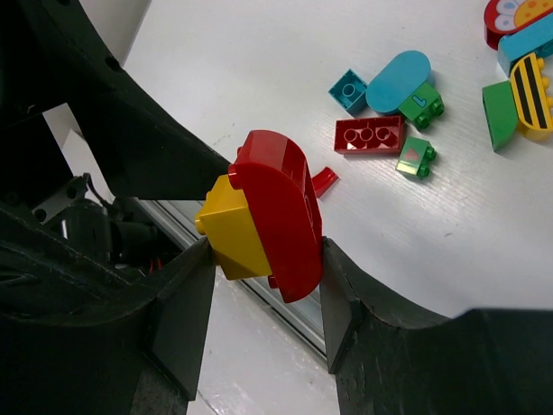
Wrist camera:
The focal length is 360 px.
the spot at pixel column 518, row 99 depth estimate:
27 centimetres
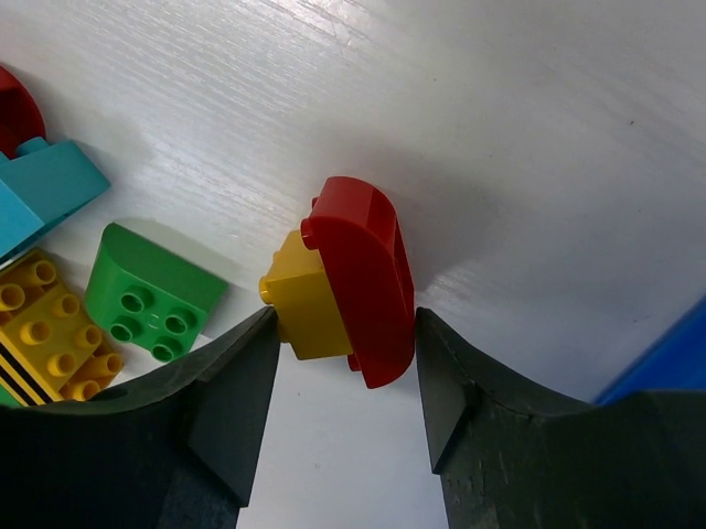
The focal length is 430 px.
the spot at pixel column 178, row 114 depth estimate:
13 centimetres
